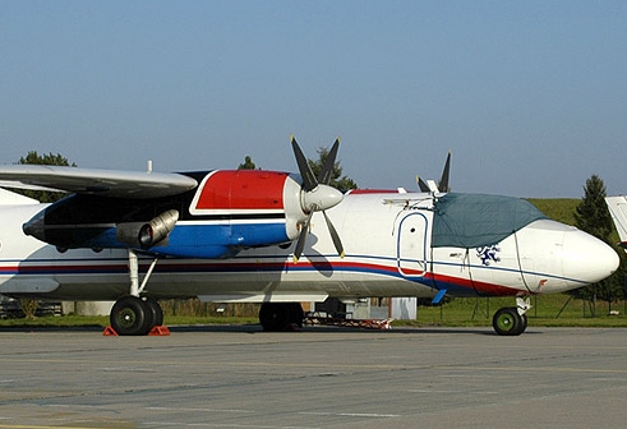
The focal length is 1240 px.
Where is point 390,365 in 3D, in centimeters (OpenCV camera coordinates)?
(124, 244, 1999)

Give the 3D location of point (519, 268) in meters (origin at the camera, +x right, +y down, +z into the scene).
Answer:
(5.34, 1.41, 32.21)

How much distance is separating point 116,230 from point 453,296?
9382 mm

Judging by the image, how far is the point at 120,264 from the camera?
35015 millimetres

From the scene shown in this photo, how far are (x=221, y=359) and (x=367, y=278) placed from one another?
12042mm

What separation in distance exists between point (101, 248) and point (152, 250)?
1.75 meters

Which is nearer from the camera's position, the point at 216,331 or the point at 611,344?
the point at 611,344

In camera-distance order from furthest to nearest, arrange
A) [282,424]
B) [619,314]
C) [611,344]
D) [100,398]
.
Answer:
[619,314]
[611,344]
[100,398]
[282,424]

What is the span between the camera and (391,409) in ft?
42.8

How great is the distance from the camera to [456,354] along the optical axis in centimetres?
2353

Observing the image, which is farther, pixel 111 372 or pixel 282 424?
pixel 111 372

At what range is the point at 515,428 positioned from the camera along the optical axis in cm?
1135

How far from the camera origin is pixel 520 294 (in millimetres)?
32706

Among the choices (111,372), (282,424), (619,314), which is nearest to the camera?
(282,424)

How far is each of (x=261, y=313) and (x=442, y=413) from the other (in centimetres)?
2450

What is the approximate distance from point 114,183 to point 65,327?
1163 cm

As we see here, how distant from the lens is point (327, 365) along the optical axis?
2007 centimetres

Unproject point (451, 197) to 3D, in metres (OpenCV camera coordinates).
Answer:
(3.72, -0.46, 33.47)

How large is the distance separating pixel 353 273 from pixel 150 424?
2180cm

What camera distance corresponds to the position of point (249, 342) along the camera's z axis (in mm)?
28340

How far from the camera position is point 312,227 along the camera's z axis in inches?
1334

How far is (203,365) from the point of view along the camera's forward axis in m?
19.9

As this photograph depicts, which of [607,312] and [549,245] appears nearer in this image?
[549,245]
